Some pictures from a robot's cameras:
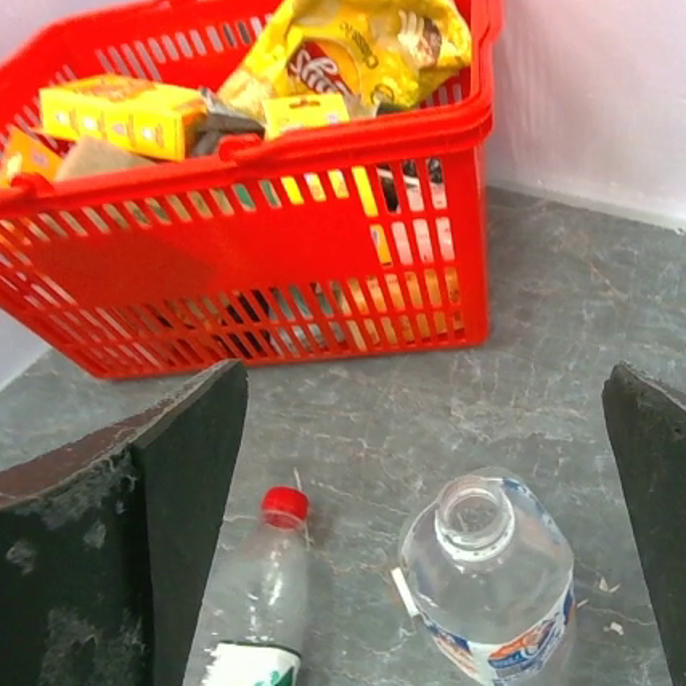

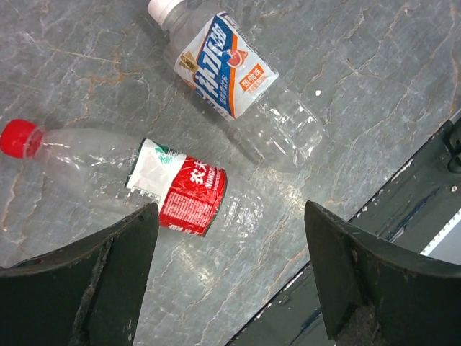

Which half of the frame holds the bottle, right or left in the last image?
Left.
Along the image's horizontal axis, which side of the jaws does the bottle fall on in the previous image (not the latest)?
Right.
